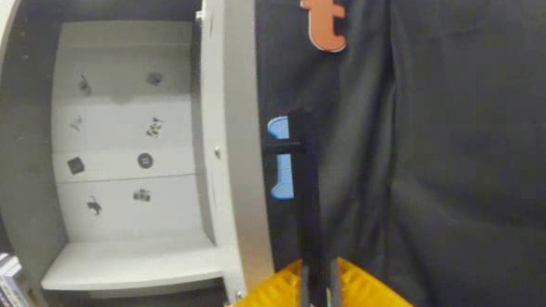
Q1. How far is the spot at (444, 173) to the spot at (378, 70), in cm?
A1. 58.3 cm

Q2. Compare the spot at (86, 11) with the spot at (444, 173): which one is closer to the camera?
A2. the spot at (86, 11)

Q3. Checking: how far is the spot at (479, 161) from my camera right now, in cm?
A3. 89.9 cm

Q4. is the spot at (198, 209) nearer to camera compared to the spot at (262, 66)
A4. yes

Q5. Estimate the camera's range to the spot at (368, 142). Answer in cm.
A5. 125.1 cm

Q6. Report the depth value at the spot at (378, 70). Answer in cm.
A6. 123.7 cm

